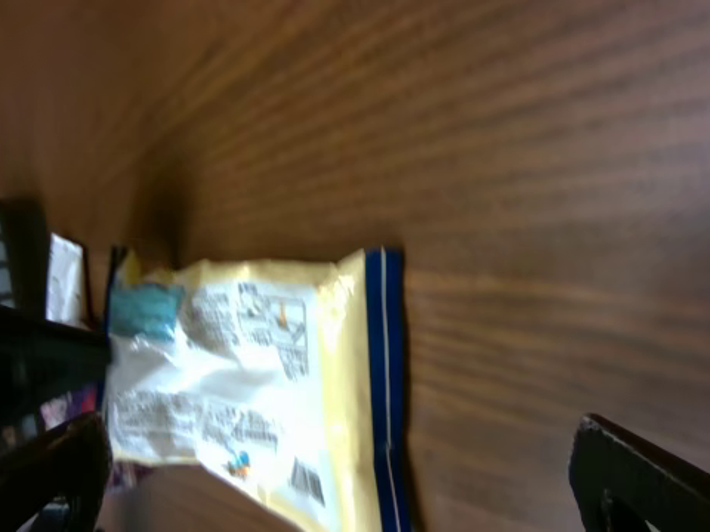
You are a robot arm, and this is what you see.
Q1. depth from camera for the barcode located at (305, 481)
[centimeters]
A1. About 21.1 centimeters from the camera.

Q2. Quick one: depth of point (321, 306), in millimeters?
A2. Around 188 millimeters.

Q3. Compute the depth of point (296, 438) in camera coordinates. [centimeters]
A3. 21.2 centimeters from the camera.

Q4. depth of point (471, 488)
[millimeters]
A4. About 184 millimeters from the camera.

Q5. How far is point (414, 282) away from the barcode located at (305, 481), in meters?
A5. Roughly 0.102 meters.

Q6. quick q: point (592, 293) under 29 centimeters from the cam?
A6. Yes

